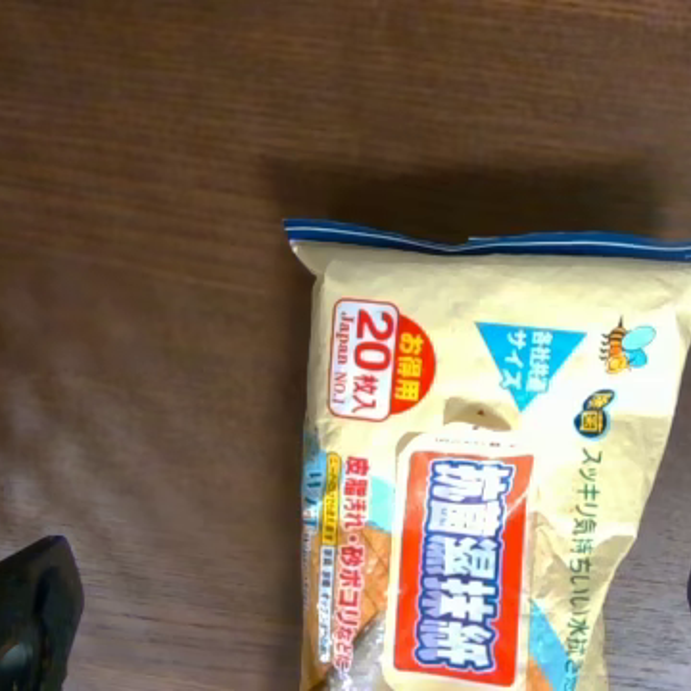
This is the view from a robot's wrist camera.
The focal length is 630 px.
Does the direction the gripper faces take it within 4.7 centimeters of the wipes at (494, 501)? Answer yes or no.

No

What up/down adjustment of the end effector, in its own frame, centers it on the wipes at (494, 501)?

The up/down move of the end effector in its own frame that lines it up with the wipes at (494, 501) is 6.4 centimeters down.

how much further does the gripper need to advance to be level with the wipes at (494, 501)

In the pointing direction, the distance still to close between the jaws and the wipes at (494, 501) is 9.2 centimeters.

